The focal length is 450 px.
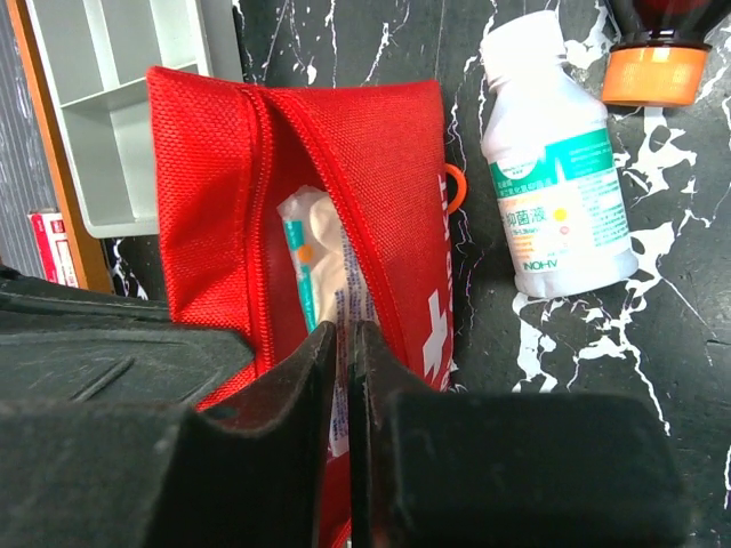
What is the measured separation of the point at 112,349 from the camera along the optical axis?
13.1 cm

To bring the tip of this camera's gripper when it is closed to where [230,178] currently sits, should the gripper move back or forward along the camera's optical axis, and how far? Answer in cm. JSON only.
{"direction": "back", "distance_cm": 3.6}

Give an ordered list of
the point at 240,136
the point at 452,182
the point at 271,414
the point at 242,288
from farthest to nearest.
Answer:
the point at 452,182 → the point at 242,288 → the point at 240,136 → the point at 271,414

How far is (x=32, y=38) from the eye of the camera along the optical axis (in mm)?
305

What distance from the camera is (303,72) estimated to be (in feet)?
0.787

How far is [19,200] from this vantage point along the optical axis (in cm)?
39.9

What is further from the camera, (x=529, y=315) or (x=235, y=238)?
(x=529, y=315)

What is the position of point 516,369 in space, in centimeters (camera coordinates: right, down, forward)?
(7.6, 4.6, 22.6)

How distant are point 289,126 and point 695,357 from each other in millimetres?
188

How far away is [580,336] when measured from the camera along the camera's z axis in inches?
8.16

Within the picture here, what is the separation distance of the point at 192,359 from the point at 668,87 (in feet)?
0.573

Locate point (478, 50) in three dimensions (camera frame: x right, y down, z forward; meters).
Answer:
(0.049, -0.100, 0.196)

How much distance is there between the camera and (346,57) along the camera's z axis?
0.226 m

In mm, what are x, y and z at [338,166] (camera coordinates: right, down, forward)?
(-7, -30, 119)

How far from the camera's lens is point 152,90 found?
0.338ft

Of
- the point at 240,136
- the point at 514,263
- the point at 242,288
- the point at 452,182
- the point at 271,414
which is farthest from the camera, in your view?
the point at 452,182

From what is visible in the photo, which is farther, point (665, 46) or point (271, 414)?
point (665, 46)

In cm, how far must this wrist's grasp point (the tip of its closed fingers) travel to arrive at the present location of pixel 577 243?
8.8

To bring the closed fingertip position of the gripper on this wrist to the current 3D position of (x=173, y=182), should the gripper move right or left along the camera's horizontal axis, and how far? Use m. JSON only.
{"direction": "left", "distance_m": 0.040}

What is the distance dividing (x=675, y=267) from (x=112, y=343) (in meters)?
0.209

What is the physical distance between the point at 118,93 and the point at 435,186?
0.727ft

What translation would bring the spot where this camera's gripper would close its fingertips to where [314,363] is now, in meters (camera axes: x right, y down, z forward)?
(-0.004, 0.003, -0.048)

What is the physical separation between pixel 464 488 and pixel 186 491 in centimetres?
2.2

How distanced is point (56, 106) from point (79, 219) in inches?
3.25

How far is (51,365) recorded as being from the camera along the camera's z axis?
0.129 meters

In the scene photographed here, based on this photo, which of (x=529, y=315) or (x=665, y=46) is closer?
(x=665, y=46)

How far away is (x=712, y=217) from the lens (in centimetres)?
17.2
